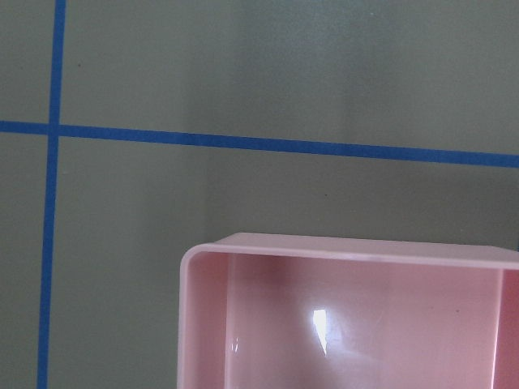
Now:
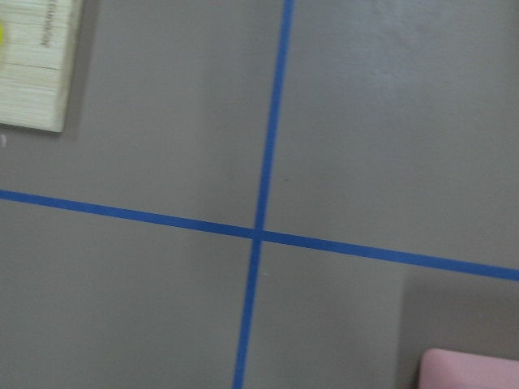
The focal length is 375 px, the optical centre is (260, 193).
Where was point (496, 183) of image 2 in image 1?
[294, 51]
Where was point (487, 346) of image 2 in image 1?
[294, 225]
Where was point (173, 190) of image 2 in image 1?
out of view
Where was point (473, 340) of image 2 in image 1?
[280, 220]
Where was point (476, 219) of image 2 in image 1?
[276, 91]
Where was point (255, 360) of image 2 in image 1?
[63, 265]
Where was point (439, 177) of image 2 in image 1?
[237, 48]
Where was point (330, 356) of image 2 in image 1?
[139, 253]
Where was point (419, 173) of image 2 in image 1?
[216, 47]
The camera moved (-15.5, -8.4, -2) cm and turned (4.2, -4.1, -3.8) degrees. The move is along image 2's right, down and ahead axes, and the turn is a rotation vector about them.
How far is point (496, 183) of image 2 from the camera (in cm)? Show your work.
Same point in image 1: (294, 51)
Lens distortion: small
With the camera's turn undone = (294, 51) rotated by (-4.2, 4.1, 3.8) degrees = (328, 84)
Shift in x = 328 − 496 = -168 px
Pixels from centre = 328 − 260 = 68 px
Depth = (focal length × move right − pixels from centre × move ahead) / shift = (375 × (-15.5) − 68 × (-2)) / (-168) = (-5812.5 − (-136)) / (-168) = -5676.5 / (-168) = 33.8 cm
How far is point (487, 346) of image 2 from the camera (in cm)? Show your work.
Same point in image 1: (294, 225)
Lens distortion: small
With the camera's turn undone = (294, 225) rotated by (-4.2, 4.1, 3.8) degrees = (319, 256)
Shift in x = 319 − 487 = -168 px
Pixels from centre = 319 − 260 = 59 px
Depth = (focal length × move right − pixels from centre × move ahead) / shift = (375 × (-15.5) − 59 × (-2)) / (-168) = (-5812.5 − (-118)) / (-168) = -5694.5 / (-168) = 33.9 cm
